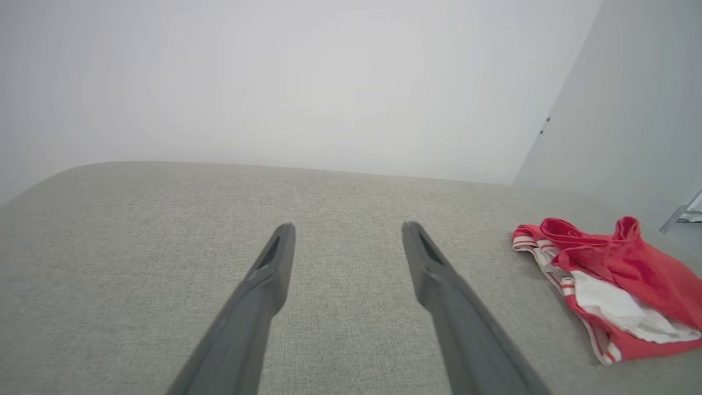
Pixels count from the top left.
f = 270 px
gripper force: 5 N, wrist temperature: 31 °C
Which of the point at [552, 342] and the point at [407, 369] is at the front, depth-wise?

The point at [407, 369]

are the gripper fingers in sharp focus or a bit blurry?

a bit blurry

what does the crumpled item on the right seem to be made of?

some kind of fabric

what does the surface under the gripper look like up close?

it's a plain greyish surface with a fine, speckled texture.

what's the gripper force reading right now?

5 N

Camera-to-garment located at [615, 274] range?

27.5cm

